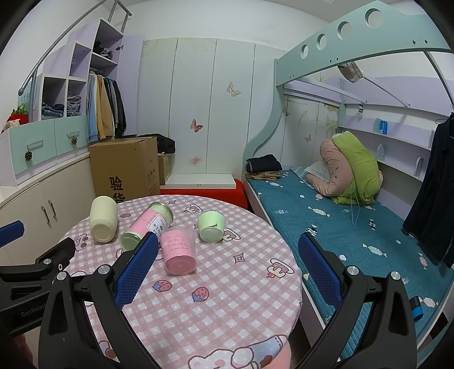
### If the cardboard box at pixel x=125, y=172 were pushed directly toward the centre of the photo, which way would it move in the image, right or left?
Right

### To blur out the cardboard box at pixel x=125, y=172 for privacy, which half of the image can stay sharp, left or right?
Right

